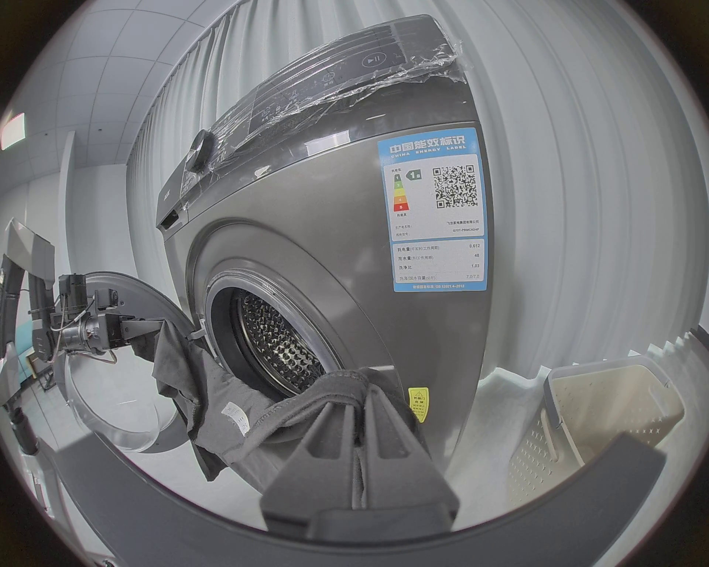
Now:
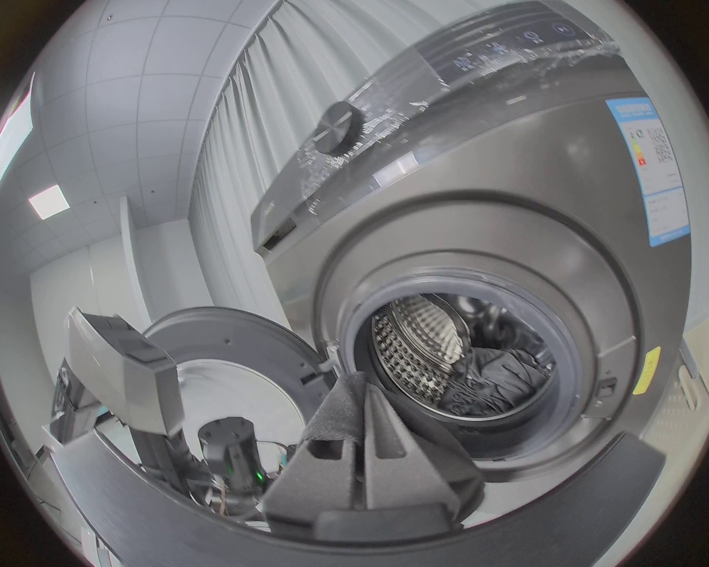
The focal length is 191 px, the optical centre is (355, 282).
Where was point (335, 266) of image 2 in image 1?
[198, 254]
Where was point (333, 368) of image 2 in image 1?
[204, 337]
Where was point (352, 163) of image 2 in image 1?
[202, 181]
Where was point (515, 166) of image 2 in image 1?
[276, 207]
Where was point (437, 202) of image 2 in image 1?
[240, 223]
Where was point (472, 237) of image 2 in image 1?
[258, 254]
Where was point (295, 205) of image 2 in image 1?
[176, 201]
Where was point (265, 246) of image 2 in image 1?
[162, 225]
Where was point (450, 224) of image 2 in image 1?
[247, 241]
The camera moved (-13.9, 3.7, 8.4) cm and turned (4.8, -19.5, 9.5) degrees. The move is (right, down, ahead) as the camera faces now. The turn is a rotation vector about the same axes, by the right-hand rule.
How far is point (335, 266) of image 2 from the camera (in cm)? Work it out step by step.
Same point in image 1: (198, 254)
Lens distortion: too large to triangulate
Depth ≈ 26.2 cm
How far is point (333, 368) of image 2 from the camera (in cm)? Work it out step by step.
Same point in image 1: (204, 337)
Lens distortion: too large to triangulate
Depth ≈ 34.3 cm
